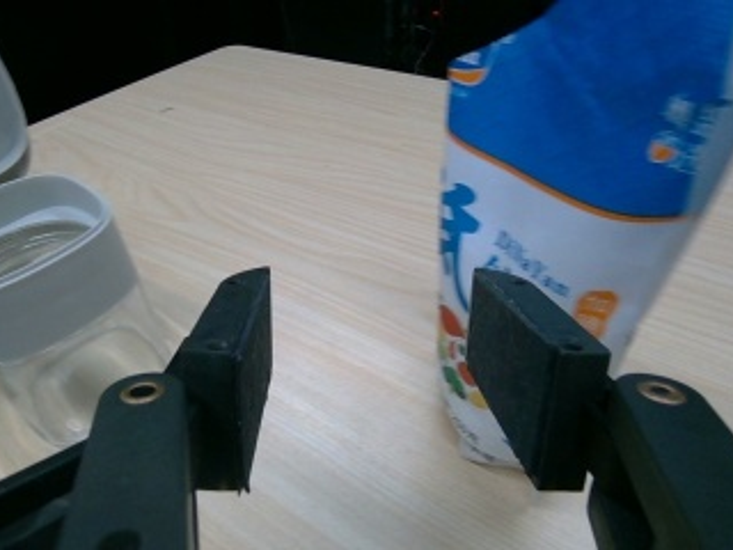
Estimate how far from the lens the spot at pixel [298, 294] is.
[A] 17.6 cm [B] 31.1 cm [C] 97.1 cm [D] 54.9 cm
B
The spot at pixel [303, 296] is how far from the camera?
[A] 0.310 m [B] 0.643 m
A
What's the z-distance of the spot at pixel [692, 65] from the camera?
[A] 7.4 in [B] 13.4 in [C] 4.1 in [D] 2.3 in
C
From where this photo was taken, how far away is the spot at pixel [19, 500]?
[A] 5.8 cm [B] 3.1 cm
A
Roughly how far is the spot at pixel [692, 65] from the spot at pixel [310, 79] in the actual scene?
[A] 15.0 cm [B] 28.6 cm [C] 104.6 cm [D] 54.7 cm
D
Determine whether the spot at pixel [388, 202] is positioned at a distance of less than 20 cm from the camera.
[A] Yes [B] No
B
